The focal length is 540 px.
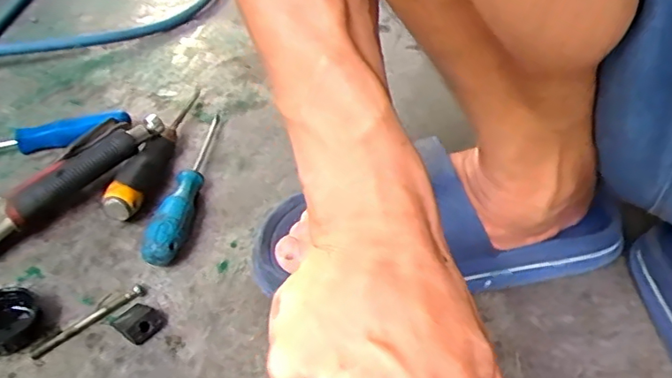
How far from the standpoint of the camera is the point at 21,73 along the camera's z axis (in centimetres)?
61.5

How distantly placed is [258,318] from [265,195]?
130 millimetres

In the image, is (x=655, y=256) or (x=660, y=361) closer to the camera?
(x=660, y=361)

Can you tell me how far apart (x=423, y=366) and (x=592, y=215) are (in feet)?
0.89

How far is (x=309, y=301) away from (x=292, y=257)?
146mm

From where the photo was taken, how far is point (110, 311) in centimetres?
36.6

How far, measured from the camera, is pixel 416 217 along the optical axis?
235 mm

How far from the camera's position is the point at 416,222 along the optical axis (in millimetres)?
234

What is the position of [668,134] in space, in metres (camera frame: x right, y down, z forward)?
(0.168, -0.027, 0.271)

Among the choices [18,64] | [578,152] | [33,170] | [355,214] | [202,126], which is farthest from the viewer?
[18,64]

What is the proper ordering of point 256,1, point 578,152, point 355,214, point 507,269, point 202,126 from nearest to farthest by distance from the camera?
point 355,214
point 256,1
point 578,152
point 507,269
point 202,126

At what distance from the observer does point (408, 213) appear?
234 mm

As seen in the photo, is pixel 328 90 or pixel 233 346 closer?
pixel 328 90

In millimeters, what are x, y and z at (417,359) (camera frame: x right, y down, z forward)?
(31, 64, 202)

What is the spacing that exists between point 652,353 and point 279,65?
306mm

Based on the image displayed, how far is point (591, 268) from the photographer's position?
0.41 metres

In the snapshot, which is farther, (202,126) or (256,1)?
(202,126)

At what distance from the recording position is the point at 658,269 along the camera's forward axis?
1.257ft

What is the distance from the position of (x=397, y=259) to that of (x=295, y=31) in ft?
0.39

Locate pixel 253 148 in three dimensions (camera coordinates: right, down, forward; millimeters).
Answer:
(-79, -39, 515)

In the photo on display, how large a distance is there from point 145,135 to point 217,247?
0.427 feet

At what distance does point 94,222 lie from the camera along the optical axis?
1.414 ft

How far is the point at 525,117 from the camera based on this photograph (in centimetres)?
29.0
